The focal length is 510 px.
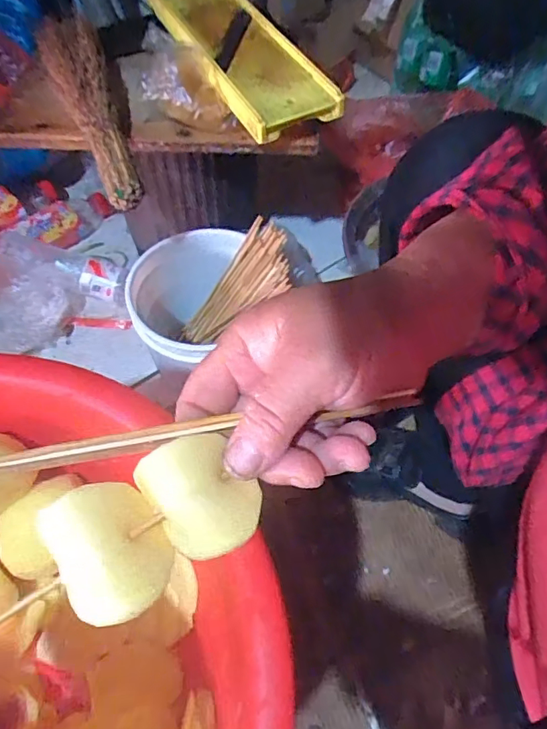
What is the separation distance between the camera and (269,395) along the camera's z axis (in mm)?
207

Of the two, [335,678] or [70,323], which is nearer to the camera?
[335,678]

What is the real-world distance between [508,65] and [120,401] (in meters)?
0.885

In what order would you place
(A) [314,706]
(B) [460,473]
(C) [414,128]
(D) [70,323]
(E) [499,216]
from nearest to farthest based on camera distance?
(E) [499,216], (B) [460,473], (A) [314,706], (D) [70,323], (C) [414,128]

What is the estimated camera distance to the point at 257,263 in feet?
2.001

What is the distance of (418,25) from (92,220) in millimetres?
660

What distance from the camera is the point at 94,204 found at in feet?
2.893

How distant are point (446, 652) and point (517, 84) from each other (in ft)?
2.929

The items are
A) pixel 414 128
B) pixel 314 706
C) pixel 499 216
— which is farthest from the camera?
pixel 414 128

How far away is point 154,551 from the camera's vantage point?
207 millimetres

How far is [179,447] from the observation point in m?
0.214

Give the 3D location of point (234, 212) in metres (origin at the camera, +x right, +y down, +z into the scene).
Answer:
(-0.060, -0.236, 0.797)

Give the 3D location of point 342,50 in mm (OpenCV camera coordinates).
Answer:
(140, -637, 1051)

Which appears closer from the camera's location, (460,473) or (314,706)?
(460,473)

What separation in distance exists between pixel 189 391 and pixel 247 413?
0.117 feet

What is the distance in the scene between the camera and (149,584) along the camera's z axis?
19.9 cm

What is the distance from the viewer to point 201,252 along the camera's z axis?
24.77 inches

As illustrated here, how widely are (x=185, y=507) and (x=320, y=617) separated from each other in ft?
1.387

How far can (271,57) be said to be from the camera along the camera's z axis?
56.0cm

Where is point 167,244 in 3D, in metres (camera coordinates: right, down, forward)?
(-0.127, -0.144, 0.614)

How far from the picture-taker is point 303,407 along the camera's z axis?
204 mm

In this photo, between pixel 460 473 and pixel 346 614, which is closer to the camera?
pixel 460 473

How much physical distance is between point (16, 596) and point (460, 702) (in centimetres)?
45.1
